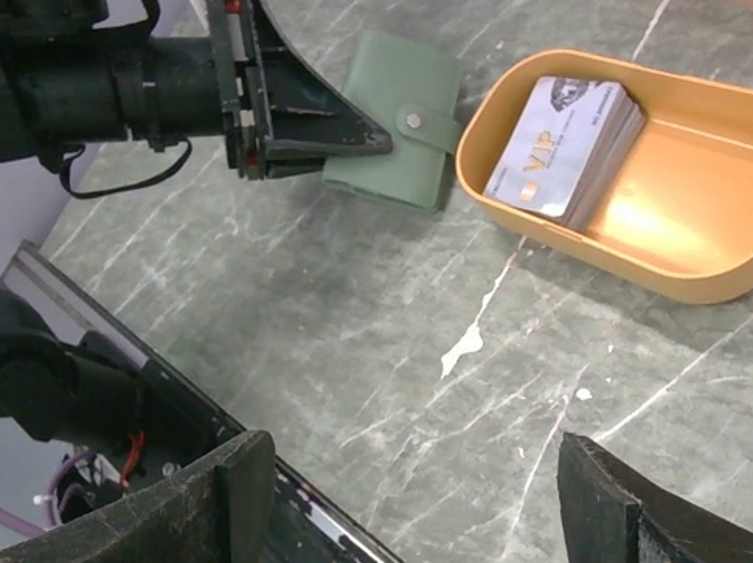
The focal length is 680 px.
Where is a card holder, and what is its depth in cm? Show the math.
Location: (402, 81)
Endpoints: (378, 199), (422, 43)
Apparent size = sqrt((422 - 378)^2 + (199 - 43)^2) = 162 px
True size ≈ 10.7 cm
Distance from the camera = focal length * true size / apparent size = 680 * 10.7 / 162 = 44.9 cm
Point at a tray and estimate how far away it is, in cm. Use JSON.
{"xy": [691, 231], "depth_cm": 35.8}
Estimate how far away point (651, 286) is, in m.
0.344
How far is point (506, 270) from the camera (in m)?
0.411
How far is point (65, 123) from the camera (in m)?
0.368
